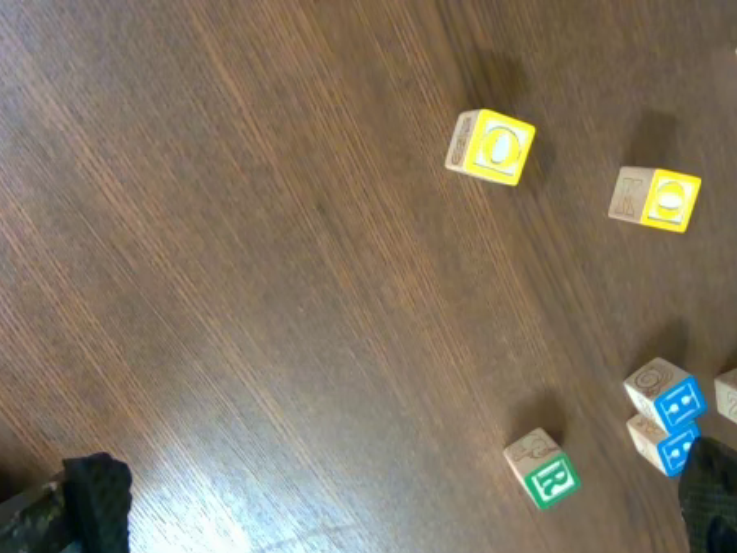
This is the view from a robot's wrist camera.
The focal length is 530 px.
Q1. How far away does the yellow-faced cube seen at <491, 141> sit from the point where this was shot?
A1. Approximately 0.257 m

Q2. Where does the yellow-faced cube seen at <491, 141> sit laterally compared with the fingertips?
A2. 0.050 m to the right

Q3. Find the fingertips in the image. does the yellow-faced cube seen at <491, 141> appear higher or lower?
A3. Higher

